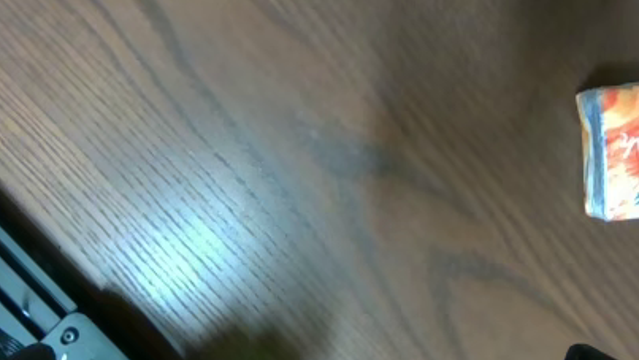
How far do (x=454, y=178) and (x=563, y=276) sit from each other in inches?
3.52

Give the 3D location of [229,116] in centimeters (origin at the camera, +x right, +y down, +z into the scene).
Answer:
(-5.5, -3.8, 31.2)

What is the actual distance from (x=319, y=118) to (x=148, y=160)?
10.8 cm

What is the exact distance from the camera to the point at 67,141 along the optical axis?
315 millimetres

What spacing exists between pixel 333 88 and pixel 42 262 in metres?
0.206

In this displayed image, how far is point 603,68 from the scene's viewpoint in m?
0.307

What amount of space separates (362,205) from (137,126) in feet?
0.479

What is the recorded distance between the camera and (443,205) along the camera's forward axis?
0.312 m

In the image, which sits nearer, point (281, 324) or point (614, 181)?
point (614, 181)

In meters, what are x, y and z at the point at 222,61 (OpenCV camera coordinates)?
(-0.059, -0.072, 0.311)

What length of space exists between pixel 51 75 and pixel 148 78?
6.1 cm

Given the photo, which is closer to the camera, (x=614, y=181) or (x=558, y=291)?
(x=614, y=181)

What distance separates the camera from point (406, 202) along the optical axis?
31.3 cm

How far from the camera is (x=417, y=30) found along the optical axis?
30.8cm

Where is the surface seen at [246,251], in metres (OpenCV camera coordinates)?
(-0.045, 0.044, 0.316)

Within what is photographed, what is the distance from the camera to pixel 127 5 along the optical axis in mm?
310

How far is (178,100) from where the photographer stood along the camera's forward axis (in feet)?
1.025

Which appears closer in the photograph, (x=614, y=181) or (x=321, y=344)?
(x=614, y=181)

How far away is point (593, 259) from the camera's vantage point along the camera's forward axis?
1.024 ft

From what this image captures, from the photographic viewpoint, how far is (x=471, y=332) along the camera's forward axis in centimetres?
31.6

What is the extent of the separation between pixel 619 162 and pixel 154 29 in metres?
0.275
